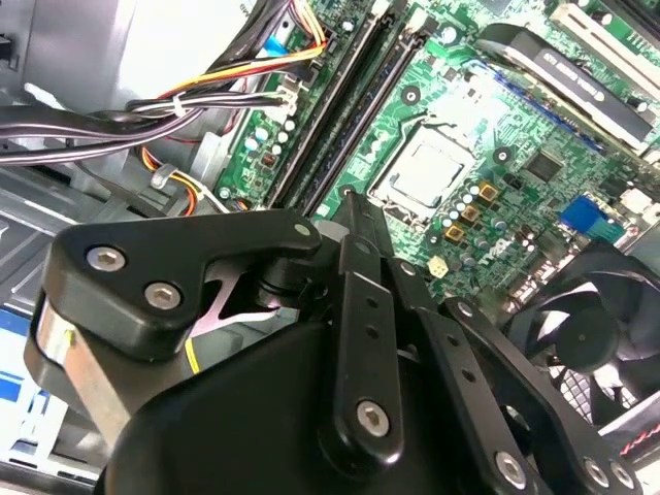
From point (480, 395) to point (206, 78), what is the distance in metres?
0.183

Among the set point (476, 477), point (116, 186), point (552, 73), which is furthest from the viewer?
point (116, 186)

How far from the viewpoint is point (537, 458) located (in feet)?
0.297

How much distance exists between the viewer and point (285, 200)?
0.280 meters

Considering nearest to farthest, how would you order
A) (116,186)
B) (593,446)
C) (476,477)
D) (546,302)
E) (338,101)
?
(476,477) < (593,446) < (116,186) < (338,101) < (546,302)

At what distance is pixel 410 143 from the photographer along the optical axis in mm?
263

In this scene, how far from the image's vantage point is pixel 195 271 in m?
0.083

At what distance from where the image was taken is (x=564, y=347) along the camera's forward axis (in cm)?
23.2

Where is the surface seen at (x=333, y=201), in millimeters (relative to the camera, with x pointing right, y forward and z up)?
(3, 290, 30)

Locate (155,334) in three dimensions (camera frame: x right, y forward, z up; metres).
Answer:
(-0.030, 0.069, -0.015)

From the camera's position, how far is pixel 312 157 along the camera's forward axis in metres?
0.263

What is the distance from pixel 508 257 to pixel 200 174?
9.29 inches

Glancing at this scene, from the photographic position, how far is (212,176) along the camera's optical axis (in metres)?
0.286

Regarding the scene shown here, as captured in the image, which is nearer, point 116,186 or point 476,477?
point 476,477

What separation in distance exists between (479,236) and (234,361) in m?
0.266

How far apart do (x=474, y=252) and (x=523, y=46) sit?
165 millimetres

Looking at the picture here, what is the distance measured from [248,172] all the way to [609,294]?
233mm

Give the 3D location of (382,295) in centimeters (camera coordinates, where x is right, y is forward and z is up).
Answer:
(1.3, 9.9, -1.2)

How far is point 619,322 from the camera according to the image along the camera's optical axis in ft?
0.706

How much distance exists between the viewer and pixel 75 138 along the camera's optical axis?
17.9cm

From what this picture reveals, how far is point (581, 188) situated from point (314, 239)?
9.78 inches

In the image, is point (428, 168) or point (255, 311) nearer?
point (255, 311)

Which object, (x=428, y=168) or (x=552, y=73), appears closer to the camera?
(x=552, y=73)
